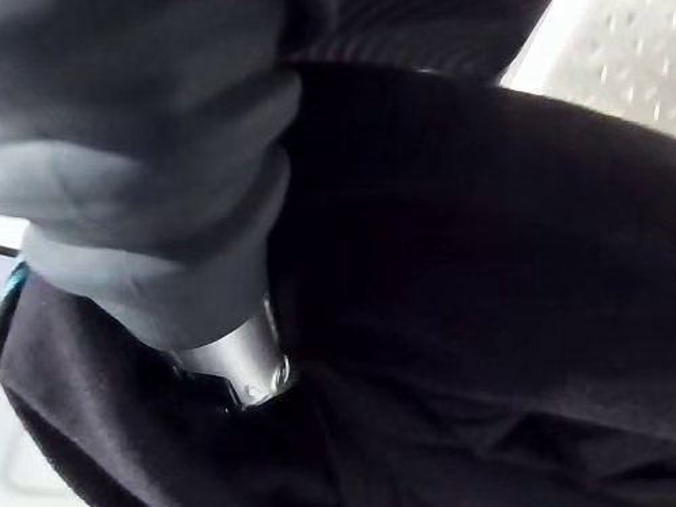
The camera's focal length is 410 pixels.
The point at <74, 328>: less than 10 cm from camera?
yes
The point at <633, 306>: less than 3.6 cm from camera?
no
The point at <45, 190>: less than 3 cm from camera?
no
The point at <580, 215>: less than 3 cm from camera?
no
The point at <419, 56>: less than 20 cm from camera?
yes
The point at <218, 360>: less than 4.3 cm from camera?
no
